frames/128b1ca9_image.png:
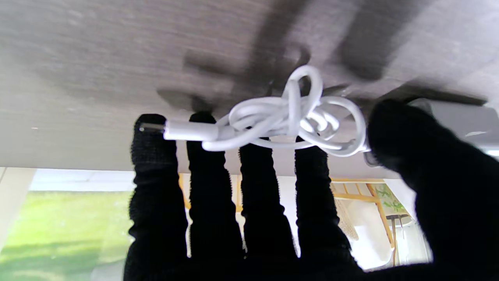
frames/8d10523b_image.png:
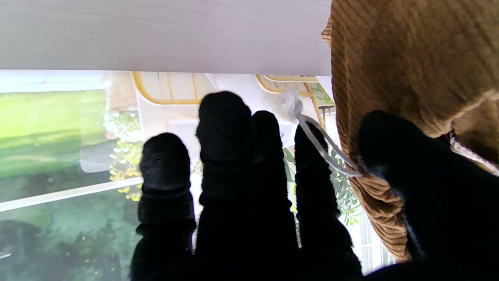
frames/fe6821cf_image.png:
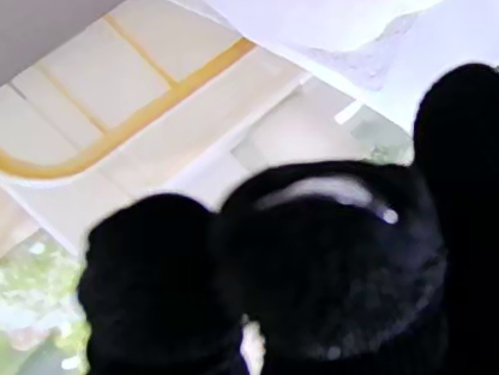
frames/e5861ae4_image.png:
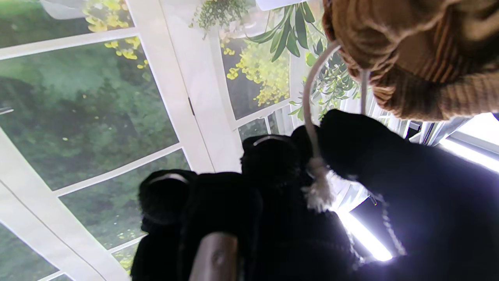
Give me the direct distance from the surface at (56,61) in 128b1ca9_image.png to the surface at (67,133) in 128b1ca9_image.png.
101 mm.
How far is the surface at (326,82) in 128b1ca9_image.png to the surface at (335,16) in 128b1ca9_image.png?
36 mm.
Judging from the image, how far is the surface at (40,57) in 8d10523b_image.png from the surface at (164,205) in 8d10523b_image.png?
370 mm.
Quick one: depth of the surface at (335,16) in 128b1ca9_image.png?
61 mm.
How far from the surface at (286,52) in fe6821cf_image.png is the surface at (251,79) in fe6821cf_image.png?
32 mm.
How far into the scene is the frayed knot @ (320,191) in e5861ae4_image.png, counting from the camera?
90 mm.
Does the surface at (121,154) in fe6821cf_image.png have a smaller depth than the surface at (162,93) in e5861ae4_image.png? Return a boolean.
False
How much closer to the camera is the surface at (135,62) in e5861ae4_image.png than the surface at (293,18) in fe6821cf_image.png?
141 mm.
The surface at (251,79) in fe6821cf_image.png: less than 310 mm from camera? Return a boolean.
False
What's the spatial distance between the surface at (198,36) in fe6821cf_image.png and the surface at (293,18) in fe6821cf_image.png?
66 mm.
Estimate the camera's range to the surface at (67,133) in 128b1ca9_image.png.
153 mm.
